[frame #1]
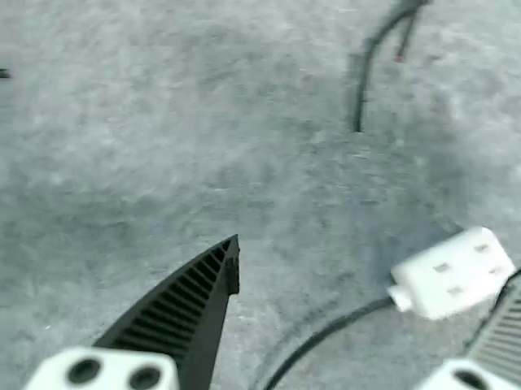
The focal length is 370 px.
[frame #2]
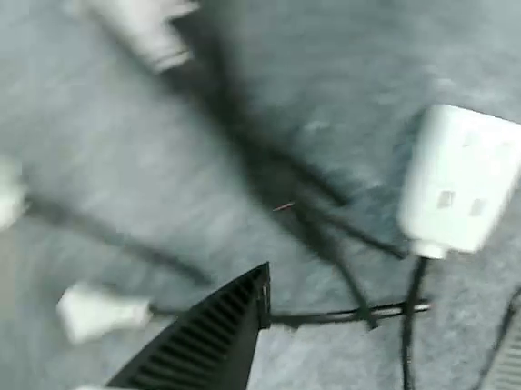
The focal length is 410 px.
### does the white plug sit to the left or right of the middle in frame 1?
Right

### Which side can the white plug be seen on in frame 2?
Right

